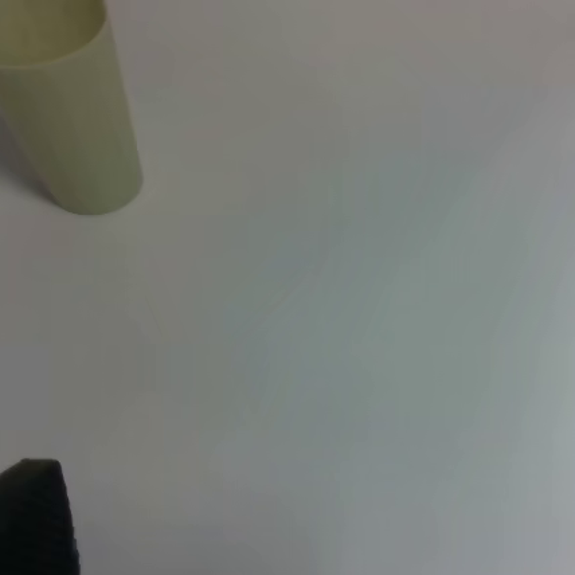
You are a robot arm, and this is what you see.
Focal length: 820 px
the tall pale yellow-green cup at 77,160 left or right of hand = left
fingertip plane to the tall pale yellow-green cup at 77,160 = 336 mm
